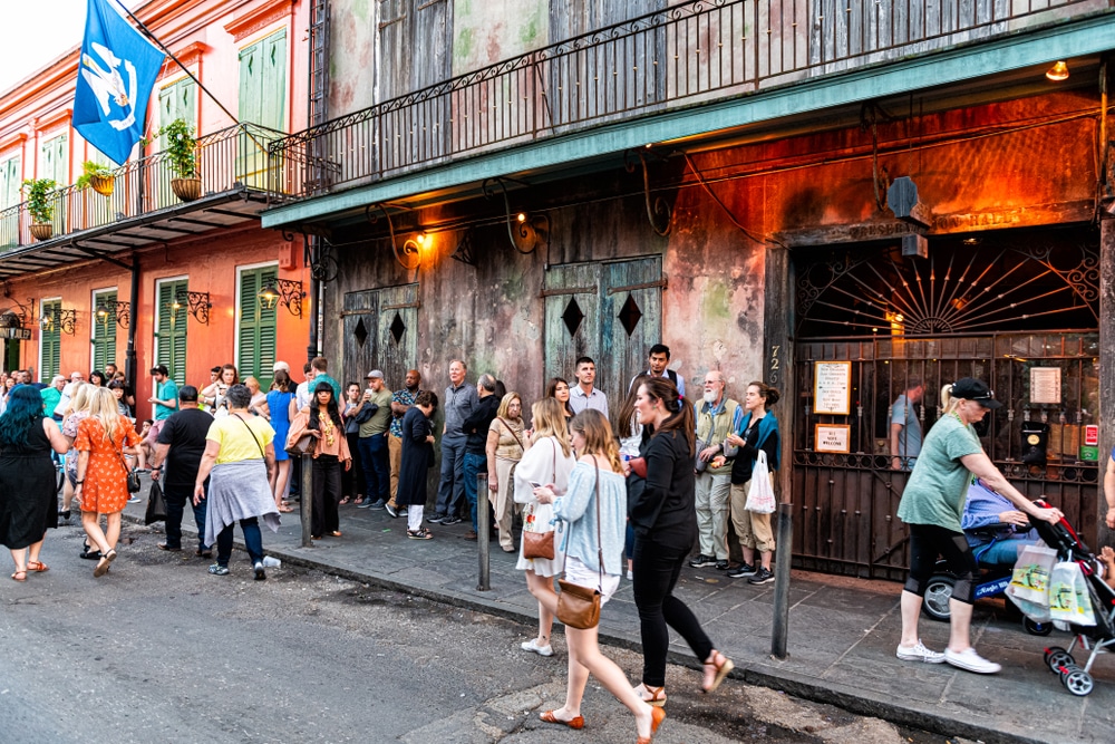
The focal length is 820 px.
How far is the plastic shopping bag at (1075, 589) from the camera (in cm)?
485.5
